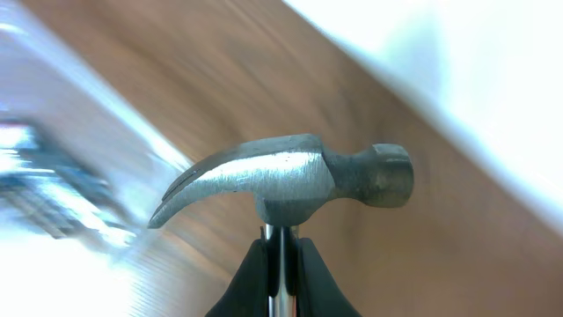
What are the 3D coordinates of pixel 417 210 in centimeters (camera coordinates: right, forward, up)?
(20.1, 41.2, -7.8)

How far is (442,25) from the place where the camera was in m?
0.318

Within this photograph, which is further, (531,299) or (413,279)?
(531,299)

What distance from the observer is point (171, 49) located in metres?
0.359

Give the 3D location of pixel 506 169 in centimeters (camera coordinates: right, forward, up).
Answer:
(34.3, 42.7, -1.8)

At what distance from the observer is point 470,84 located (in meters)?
0.350

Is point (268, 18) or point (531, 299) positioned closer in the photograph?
point (268, 18)

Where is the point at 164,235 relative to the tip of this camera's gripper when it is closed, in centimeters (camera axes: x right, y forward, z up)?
(-13.6, 24.2, -5.8)

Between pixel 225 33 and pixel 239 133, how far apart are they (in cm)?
13.4

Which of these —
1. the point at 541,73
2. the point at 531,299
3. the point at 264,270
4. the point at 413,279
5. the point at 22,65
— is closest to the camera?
the point at 264,270

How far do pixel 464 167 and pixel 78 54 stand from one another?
55.0 cm

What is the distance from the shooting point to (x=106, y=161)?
33.0 cm

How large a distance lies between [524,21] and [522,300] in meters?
0.412

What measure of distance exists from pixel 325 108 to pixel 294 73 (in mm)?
64

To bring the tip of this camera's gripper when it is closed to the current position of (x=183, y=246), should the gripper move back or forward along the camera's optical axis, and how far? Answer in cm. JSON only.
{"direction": "forward", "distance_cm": 24.5}

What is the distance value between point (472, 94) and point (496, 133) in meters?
0.069

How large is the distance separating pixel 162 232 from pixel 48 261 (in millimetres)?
119

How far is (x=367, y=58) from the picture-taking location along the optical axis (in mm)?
412

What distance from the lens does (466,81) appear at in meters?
0.349

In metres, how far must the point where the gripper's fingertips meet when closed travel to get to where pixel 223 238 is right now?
0.273

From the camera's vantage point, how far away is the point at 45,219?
31.0cm

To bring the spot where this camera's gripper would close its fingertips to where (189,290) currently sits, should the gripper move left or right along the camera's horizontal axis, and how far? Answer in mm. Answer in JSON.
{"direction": "left", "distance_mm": 106}

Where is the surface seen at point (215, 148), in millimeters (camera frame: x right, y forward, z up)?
(-80, 359, 11)

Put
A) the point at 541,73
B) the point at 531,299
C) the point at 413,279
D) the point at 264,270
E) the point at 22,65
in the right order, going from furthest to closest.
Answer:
the point at 531,299, the point at 413,279, the point at 22,65, the point at 541,73, the point at 264,270

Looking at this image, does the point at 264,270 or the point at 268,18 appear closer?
the point at 264,270

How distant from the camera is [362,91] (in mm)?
411

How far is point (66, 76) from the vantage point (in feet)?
1.080
